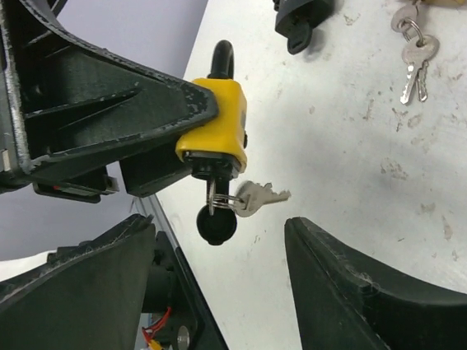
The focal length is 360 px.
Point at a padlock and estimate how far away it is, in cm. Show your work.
Location: (303, 0)
Endpoints: (276, 18), (326, 18)
Span in the image = 326 − 276 = 50 px
True span ≈ 4.5 cm
Distance = focal length × true span ÷ span in the image = 360 × 4.5 ÷ 50 = 32.4 cm
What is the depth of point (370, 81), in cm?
25.8
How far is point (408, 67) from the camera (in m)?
0.229
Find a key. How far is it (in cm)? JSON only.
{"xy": [254, 195], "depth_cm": 16.7}
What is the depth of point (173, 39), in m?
0.631
